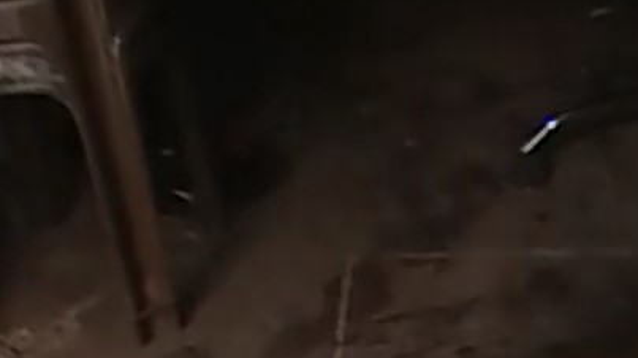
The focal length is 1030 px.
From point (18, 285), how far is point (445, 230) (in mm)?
624

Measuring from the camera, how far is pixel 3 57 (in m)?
1.13

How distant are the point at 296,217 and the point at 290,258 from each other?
0.241ft

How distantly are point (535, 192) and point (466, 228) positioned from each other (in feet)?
0.61

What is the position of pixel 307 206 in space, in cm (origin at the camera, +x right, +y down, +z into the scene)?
(-1.7, 4.2, 156.5)

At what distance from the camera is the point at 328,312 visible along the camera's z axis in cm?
140.9

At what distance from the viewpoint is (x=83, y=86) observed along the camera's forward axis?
3.768 feet

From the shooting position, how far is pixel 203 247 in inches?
62.22

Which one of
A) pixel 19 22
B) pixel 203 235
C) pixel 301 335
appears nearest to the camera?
pixel 19 22

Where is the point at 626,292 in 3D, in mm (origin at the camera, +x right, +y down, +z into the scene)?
(415, 153, 1384)

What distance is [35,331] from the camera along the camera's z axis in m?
1.43

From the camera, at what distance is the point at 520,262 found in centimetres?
150.6

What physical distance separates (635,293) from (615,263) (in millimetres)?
75

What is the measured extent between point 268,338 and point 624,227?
1.757 ft

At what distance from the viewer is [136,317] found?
52.16 inches

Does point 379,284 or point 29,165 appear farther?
point 29,165

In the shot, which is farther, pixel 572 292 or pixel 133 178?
pixel 572 292

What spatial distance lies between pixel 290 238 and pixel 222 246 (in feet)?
0.38

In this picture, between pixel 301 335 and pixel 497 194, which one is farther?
pixel 497 194

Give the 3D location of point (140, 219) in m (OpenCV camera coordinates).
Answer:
(-0.213, 0.048, 1.236)

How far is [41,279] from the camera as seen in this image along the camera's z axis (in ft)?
4.91

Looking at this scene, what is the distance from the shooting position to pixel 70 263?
1.47m

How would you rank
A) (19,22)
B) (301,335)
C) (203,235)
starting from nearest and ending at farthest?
(19,22), (301,335), (203,235)
